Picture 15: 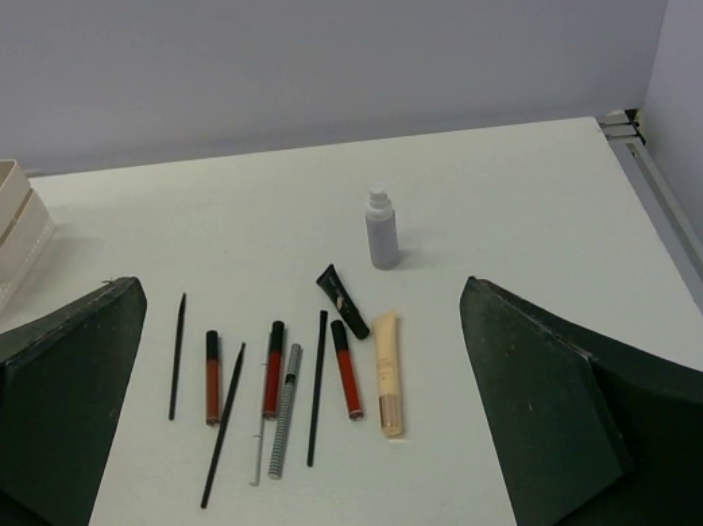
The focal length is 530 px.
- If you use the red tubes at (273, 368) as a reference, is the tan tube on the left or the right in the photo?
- right
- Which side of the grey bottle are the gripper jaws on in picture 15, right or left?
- left
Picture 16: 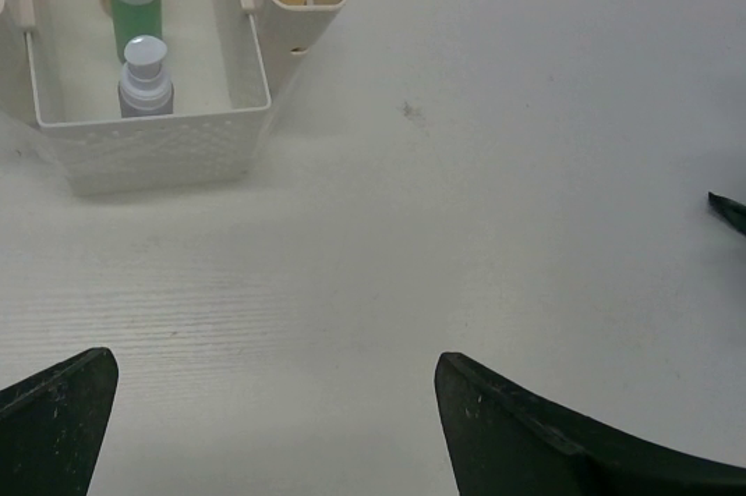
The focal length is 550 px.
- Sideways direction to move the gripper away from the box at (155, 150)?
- right
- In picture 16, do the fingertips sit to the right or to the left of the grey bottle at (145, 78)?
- right
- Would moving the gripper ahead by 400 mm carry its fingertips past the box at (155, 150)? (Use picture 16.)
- yep
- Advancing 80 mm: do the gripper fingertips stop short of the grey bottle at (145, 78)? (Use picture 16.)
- yep
